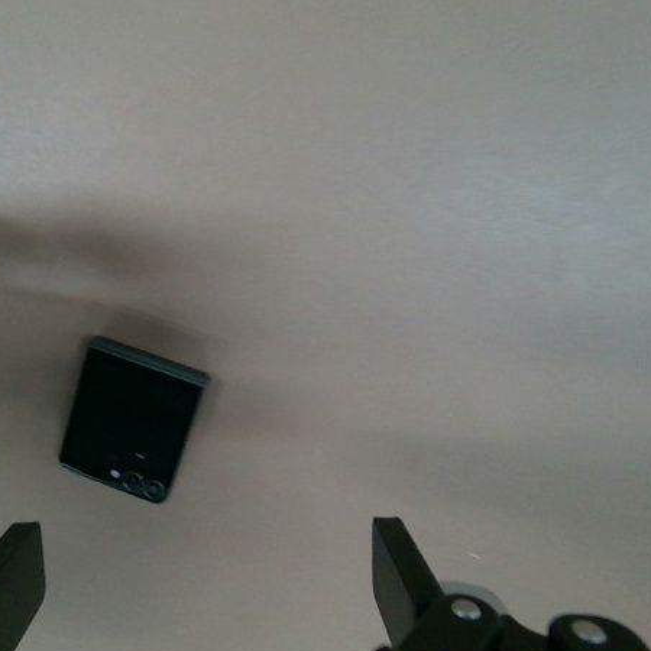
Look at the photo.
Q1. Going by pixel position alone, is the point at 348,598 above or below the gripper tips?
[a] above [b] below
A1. b

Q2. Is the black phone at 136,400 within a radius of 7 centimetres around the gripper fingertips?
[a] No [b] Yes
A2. a

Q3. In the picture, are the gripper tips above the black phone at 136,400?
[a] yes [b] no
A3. b

